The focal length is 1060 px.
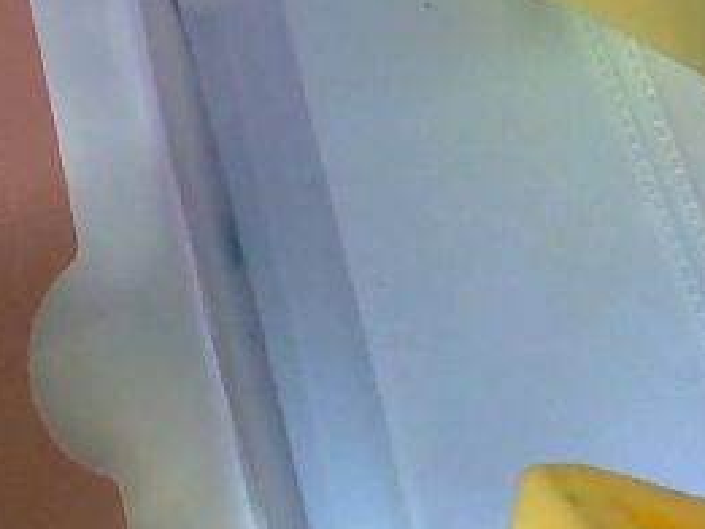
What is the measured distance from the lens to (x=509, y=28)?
0.13m

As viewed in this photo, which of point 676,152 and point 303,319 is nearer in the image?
point 303,319

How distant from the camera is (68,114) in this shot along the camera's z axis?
0.11 metres

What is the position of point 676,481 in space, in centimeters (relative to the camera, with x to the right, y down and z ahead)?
(3.6, 2.4, 13.3)

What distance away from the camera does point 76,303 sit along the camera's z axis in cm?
10.9

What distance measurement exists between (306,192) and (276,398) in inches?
0.88

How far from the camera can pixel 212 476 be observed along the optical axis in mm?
114

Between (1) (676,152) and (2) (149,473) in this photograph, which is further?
(1) (676,152)

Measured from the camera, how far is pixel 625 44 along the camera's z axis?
13.9 cm

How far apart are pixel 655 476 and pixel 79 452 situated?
0.07 m

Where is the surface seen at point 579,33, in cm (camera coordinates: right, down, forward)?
(2.8, -2.9, 13.5)

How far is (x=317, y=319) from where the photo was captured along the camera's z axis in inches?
4.55

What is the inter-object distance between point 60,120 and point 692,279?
0.261 feet

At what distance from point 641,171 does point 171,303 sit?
0.06 metres

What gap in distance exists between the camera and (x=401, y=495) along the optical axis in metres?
0.12

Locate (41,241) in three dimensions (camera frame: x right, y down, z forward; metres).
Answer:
(-0.032, -0.002, 0.107)

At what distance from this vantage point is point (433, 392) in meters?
0.12

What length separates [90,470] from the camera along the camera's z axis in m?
0.11

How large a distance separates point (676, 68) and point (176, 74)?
2.61 inches
